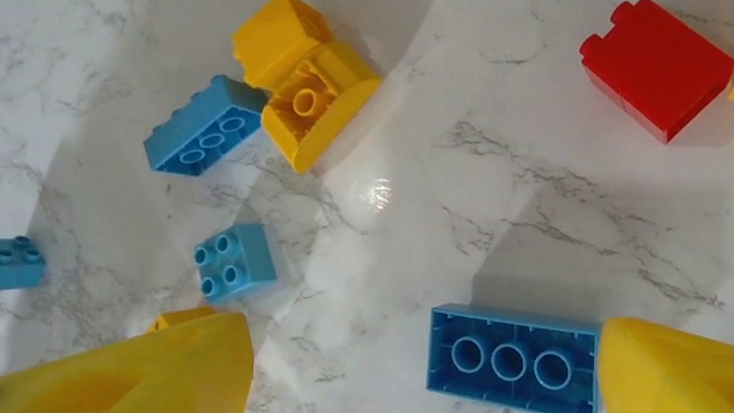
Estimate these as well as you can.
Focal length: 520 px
(1) Rotating the picture 90 degrees counterclockwise, which would sit farther left, the upside-down blue lego @ (515, 363) or the red lego @ (656, 66)?
Options: the red lego | the upside-down blue lego
Solution: the red lego
(2) If this photo were printed as a transparency, would the red lego @ (656, 66) appear on the right or left when viewed face-down?
Options: left | right
Solution: left
(3) Which side of the red lego @ (656, 66) would I tap, right or left as seen in the image, to move it closer to the upside-down blue lego @ (515, 363)?
Options: left | right
Solution: right
